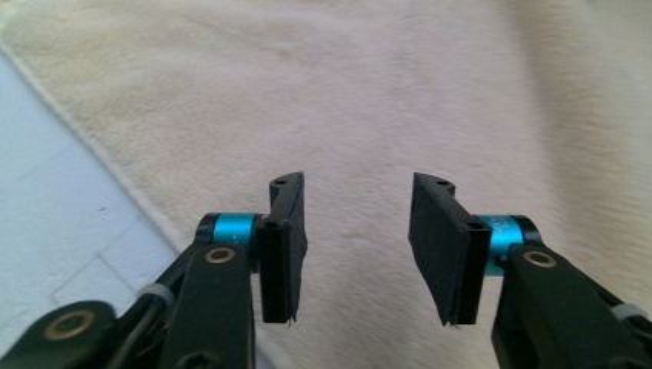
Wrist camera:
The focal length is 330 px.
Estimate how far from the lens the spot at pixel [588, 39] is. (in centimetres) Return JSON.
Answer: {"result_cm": 21.3}
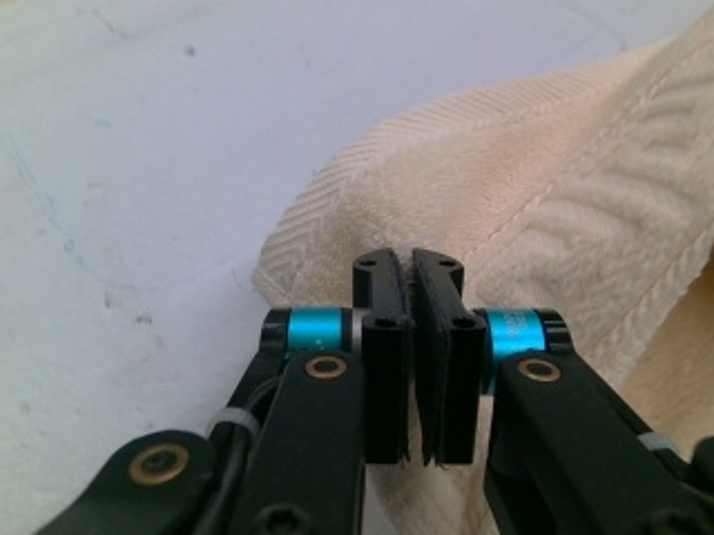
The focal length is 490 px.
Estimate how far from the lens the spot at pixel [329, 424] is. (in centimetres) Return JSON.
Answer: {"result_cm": 6.0}
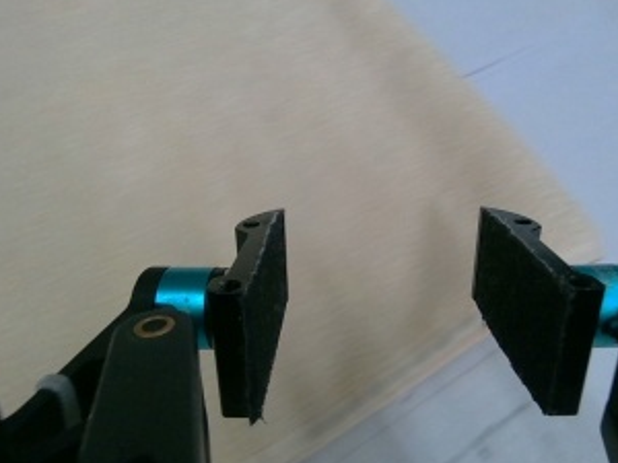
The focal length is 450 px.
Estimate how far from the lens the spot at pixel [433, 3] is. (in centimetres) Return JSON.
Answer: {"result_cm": 24.7}
